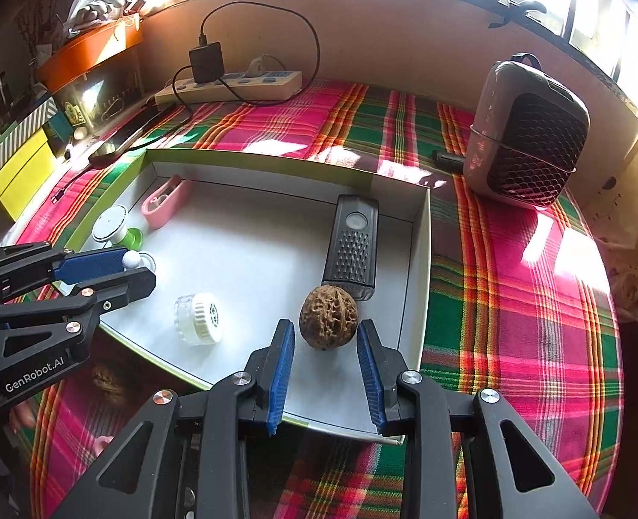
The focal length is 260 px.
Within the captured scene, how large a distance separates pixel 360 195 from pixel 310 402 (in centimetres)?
12.6

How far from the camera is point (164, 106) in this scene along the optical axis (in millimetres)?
319

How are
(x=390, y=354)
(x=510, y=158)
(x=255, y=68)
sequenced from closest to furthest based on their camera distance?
1. (x=390, y=354)
2. (x=510, y=158)
3. (x=255, y=68)

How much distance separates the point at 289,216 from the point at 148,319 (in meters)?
0.120

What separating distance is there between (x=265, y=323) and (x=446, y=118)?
362 millimetres

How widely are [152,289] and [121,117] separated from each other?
0.491m

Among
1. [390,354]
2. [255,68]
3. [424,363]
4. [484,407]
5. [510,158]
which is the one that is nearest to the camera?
[484,407]

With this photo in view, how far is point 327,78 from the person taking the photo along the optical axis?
37.4 cm

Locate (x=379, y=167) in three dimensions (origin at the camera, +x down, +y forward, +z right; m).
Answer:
(-0.082, 0.220, 0.053)

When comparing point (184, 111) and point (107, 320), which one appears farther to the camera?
point (184, 111)

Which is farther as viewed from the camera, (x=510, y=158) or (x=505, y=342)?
(x=510, y=158)

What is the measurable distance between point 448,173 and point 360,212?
0.447ft

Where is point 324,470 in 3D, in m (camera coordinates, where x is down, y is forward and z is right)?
(0.103, 0.098, 0.002)

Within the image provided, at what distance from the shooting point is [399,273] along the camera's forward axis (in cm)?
16.0

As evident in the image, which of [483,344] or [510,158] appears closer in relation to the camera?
[483,344]

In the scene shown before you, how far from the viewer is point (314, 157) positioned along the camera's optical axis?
228 mm

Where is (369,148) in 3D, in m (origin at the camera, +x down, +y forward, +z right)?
(-0.111, 0.244, 0.051)

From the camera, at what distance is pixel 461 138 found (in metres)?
0.276

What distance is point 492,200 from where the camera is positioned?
0.680 ft

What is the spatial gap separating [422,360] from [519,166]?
17.4 cm

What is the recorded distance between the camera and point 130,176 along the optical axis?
18.0 centimetres

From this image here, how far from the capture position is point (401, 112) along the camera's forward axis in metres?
0.304

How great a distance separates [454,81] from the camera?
311 mm
